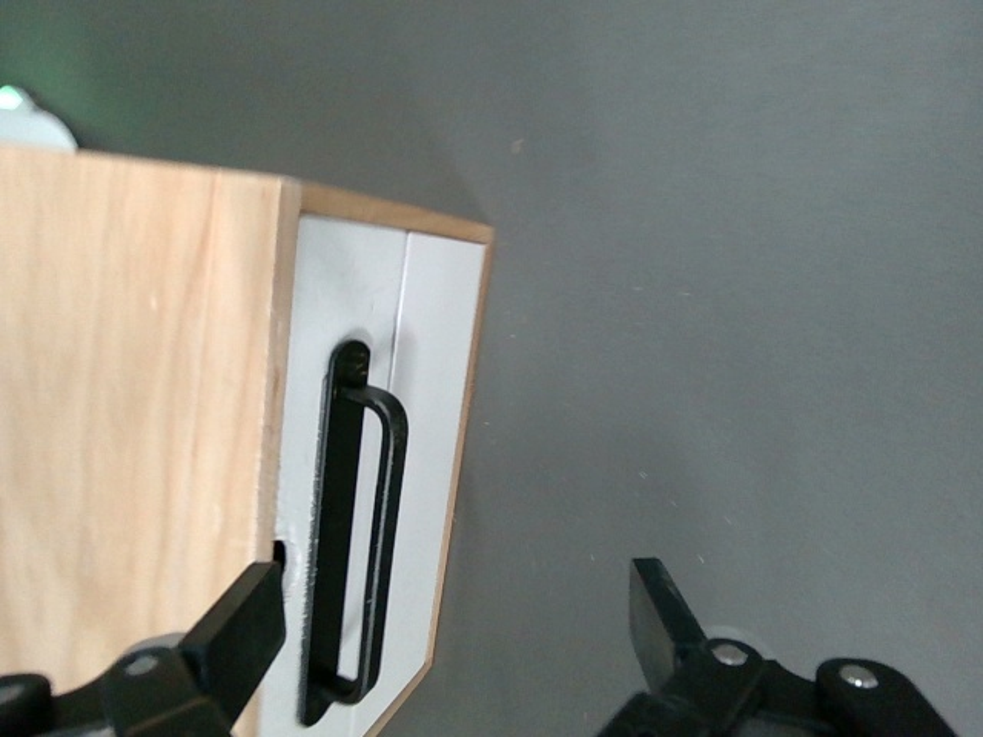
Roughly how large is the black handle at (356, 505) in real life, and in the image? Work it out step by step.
Real size ≈ 17.6 cm
Edges: (340, 700), (370, 355)
Size in the image = √((370 − 340)² + (700 − 355)²) = 346 px
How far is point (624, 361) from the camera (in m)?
0.387
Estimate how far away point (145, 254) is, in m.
0.242
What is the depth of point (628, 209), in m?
0.373
